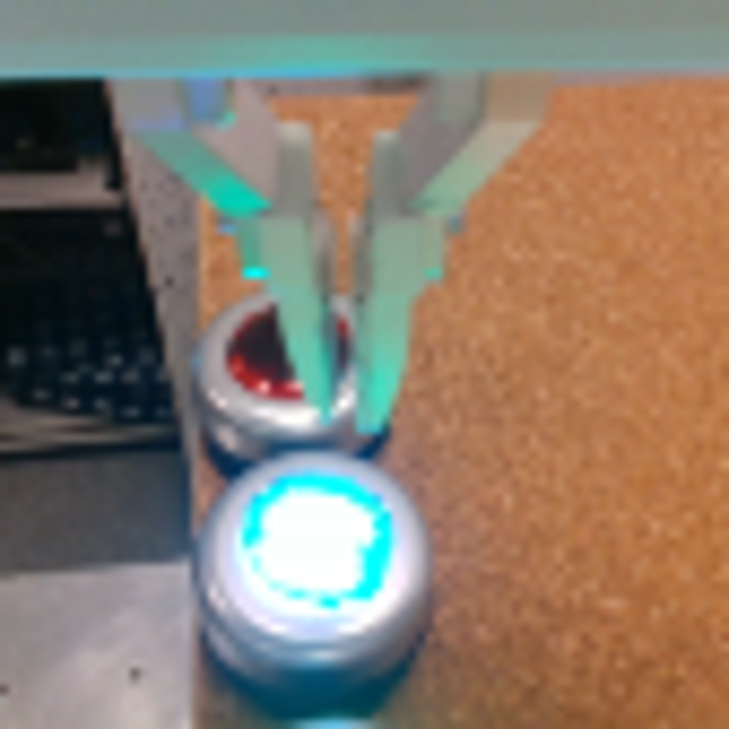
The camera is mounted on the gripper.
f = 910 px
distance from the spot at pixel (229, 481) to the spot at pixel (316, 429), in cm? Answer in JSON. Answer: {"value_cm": 4.4}
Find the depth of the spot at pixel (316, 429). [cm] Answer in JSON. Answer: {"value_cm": 28.5}
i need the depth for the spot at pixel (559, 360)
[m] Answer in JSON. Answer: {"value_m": 0.350}
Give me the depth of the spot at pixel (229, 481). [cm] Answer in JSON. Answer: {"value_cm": 30.9}
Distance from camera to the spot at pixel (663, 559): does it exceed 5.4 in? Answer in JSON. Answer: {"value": true}
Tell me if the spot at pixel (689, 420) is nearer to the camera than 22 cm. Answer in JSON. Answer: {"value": false}
